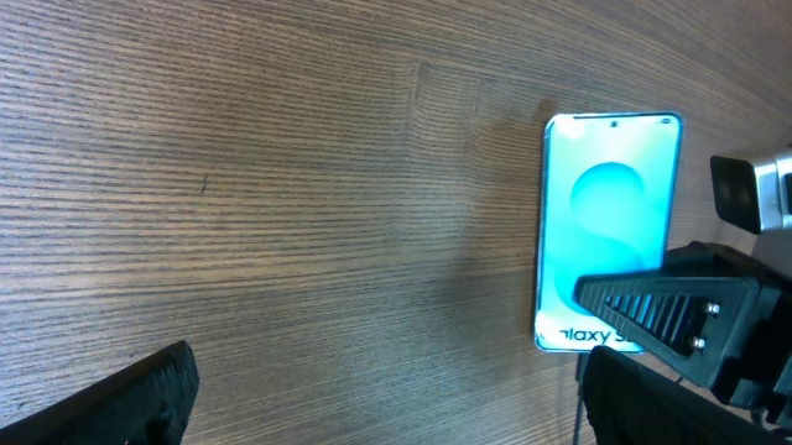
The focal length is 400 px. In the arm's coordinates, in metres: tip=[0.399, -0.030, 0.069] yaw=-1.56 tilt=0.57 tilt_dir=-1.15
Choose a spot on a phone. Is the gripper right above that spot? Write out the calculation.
Phone: pixel (611, 152)
Spot straight below the gripper: (291, 262)
Error right in the image: about 0.163 m
Error up in the image: about 0.042 m
Image right, in the arm's axes = (cos(yaw), sin(yaw)) = (cos(-1.56), sin(-1.56)) = (0.011, -1.000)
Image up, in the arm's axes = (-sin(yaw), cos(yaw)) = (1.000, 0.011)
Move = error right * image right + error up * image up = 0.163 * (0.011, -1.000) + 0.042 * (1.000, 0.011) = (0.044, -0.163) m
New position = tip + move = (0.399, -0.030) + (0.044, -0.163) = (0.443, -0.193) m
Distance to move = sqrt(0.044^2 + (-0.163)^2) = 0.169 m
Lined up (within 0.02 m)? 0.169 >= 0.02, so no
